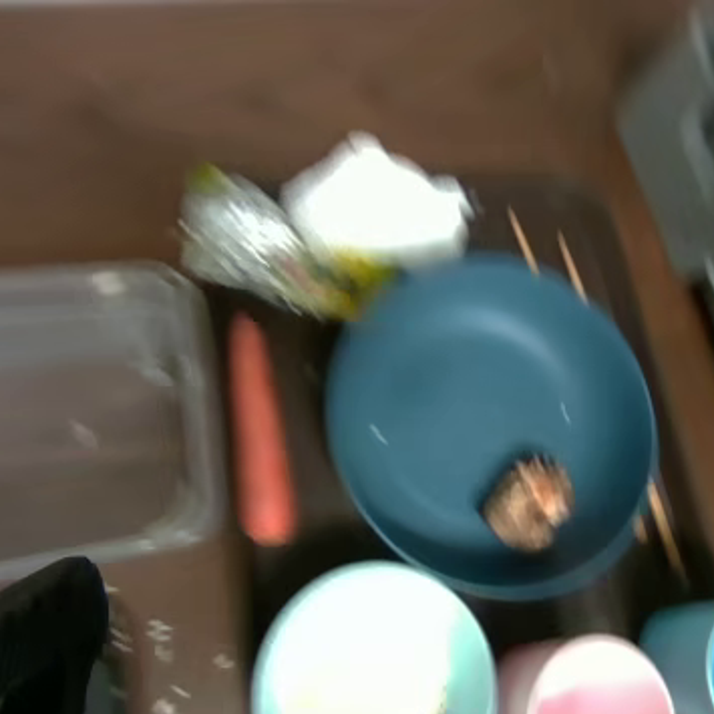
- If I tell the robot to shift its gripper leftward in the camera frame, will that help it reach the carrot near (264,479)?
- yes
- With y pointing up, when moving the mouse from the white tissue near (367,208) to the carrot near (264,479), is the vertical offset negative or positive?
- negative
- Reading the image line by line, starting at the top like a page of text, which of the carrot near (264,479) or the white tissue near (367,208) comes earlier?
- the white tissue
